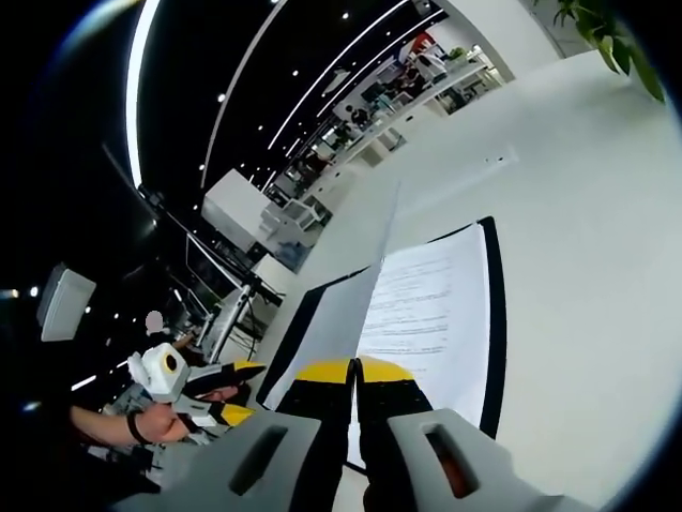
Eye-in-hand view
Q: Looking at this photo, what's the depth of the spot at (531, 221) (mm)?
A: Maybe 188 millimeters.
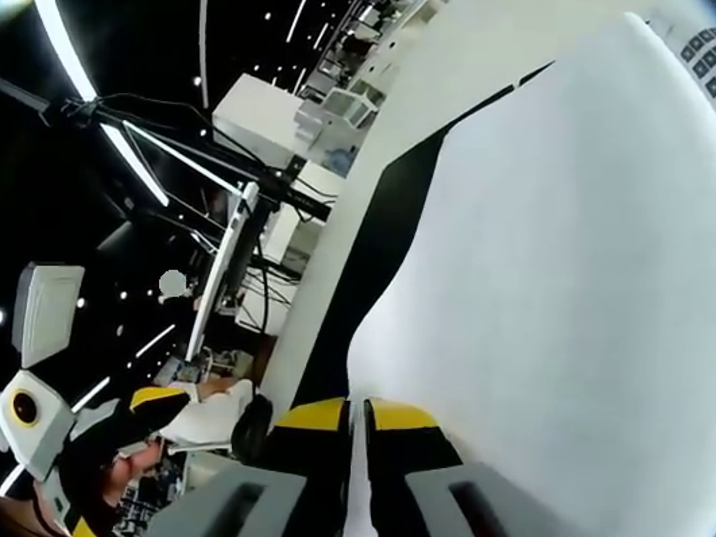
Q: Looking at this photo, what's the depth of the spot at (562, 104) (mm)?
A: Maybe 88 millimeters.
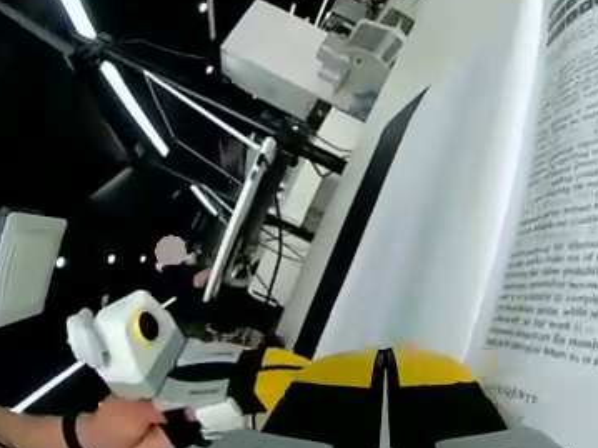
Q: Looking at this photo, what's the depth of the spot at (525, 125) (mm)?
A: Maybe 113 millimeters.
